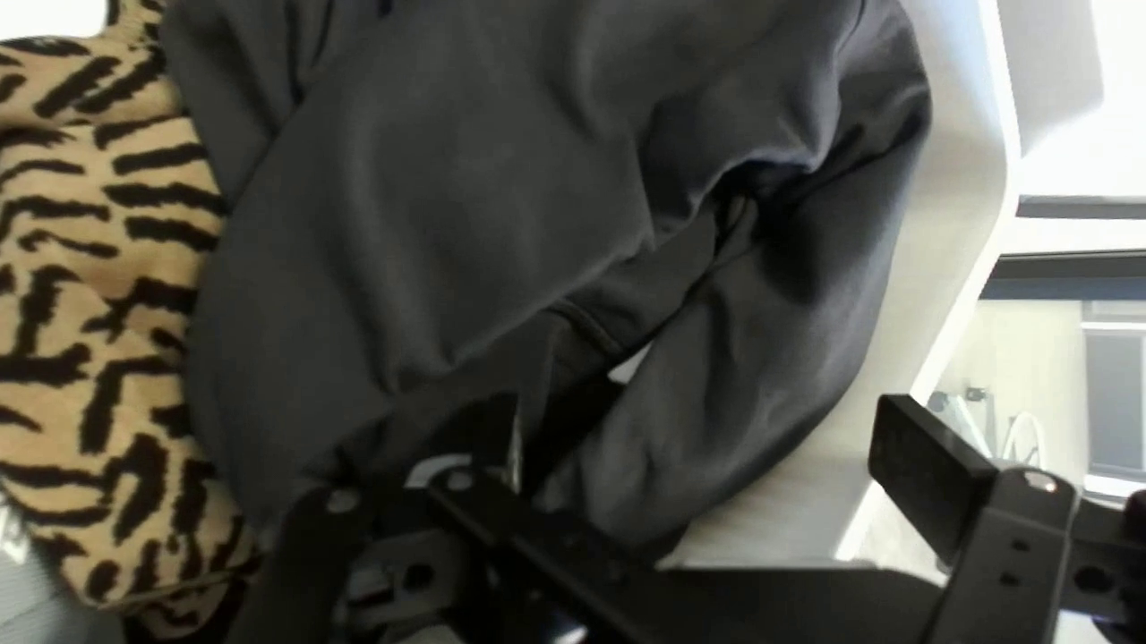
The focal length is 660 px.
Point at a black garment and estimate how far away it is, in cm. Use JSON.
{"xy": [543, 182], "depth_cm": 14.9}
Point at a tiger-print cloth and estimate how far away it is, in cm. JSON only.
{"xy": [113, 213], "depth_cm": 13.4}
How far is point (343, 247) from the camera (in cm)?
13.6
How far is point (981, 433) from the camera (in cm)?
239.5
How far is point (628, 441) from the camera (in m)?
0.152
